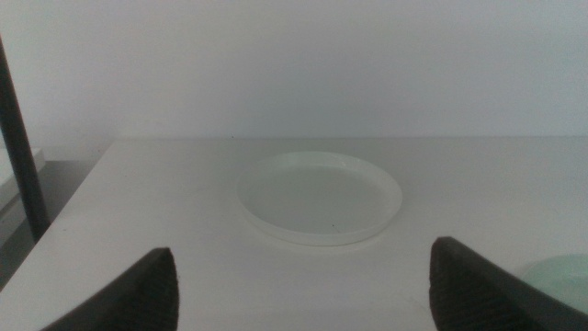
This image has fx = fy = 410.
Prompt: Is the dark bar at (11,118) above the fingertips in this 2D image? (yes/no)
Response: yes

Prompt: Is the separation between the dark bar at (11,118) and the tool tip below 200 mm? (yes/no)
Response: no

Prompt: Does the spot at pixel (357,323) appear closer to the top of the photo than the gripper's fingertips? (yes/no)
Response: no

